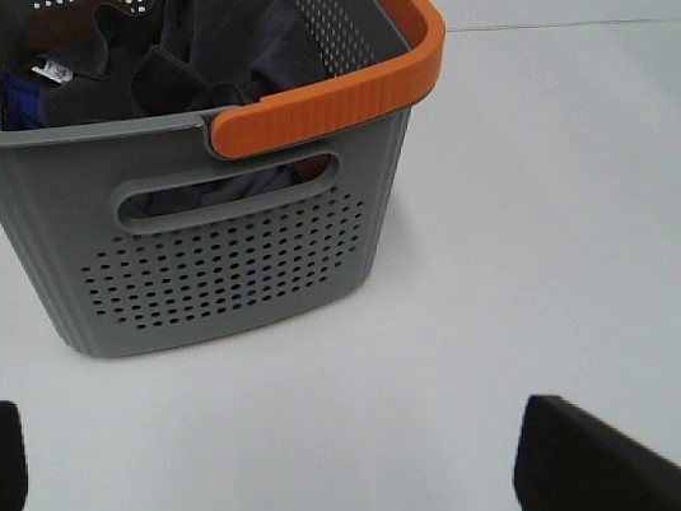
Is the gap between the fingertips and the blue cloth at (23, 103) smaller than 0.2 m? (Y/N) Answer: N
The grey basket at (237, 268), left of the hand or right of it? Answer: Left
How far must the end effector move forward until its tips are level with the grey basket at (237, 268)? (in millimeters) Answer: 252 mm
